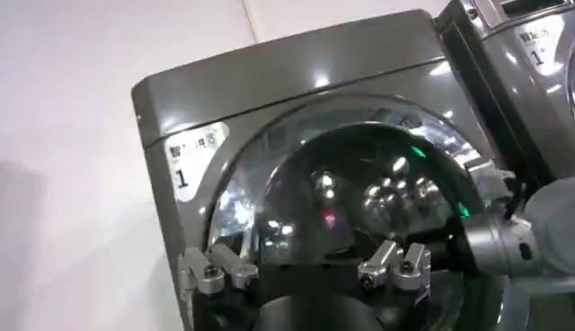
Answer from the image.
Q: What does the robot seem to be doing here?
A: It seems to be reaching toward the round door of a grey machine that looks like a washer or dryer.
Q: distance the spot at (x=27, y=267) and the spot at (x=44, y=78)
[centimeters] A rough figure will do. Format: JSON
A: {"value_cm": 69}
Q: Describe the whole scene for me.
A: A shiny dark grey machine with a round, dark glass door stands against a pale wall, and part of a similar machine shows at the upper right. A black gripper with silver metal parts is in front of the door, and a grey and white robot arm comes in from the right. Bright lights reflect in the glass.
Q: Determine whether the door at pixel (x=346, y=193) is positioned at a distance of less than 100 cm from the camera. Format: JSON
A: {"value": true}
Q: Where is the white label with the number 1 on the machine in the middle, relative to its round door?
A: The label is on the grey front panel, to the upper left of the round door.
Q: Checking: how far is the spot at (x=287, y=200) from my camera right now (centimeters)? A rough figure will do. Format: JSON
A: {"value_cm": 51}
